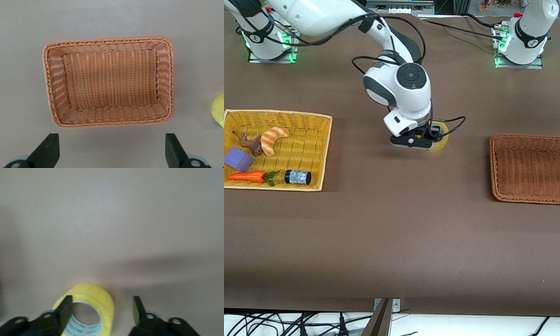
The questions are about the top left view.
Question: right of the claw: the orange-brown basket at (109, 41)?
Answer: No

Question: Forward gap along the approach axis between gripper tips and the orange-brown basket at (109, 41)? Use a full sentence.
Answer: The along-axis distance from the fingertips to the orange-brown basket at (109, 41) works out to 314mm.

